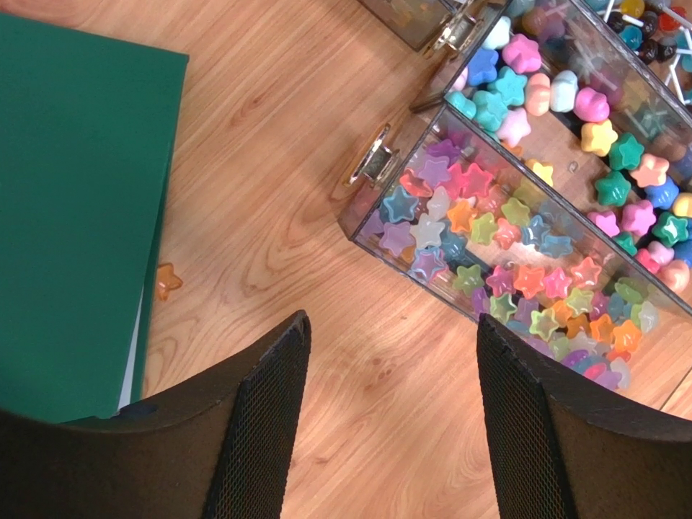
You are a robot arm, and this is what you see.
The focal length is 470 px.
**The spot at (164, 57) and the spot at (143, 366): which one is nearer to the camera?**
The spot at (164, 57) is closer.

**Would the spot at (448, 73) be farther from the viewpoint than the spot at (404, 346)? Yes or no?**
no

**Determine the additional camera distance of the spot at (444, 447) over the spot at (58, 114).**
The gap is 3.5 inches.

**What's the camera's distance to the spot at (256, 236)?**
Depth: 11.1 inches.

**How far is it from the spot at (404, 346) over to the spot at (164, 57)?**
About 8.4 inches.

